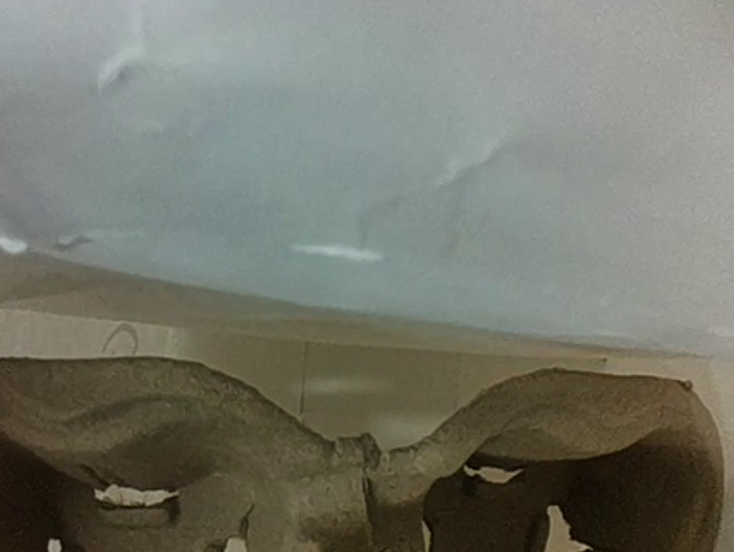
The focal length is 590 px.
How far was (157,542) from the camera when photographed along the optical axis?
0.18 m

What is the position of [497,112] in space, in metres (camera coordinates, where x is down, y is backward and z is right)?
(-0.051, -0.177, 0.041)

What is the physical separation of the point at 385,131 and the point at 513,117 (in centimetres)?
4.0

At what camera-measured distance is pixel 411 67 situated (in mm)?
169

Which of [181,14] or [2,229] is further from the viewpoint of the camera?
[2,229]

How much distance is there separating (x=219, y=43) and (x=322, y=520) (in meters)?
0.13

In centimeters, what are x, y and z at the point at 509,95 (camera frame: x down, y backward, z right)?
(-5.6, -17.4, 4.4)

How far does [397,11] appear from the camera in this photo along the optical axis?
0.16 meters

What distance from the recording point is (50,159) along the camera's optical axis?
0.612ft

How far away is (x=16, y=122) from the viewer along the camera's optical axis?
177 millimetres

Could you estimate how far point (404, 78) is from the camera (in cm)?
17.1

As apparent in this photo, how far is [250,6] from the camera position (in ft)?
0.51

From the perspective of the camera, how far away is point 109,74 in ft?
0.55

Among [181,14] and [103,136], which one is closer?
[181,14]

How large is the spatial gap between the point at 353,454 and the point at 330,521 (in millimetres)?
15

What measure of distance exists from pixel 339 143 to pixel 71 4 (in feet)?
0.32
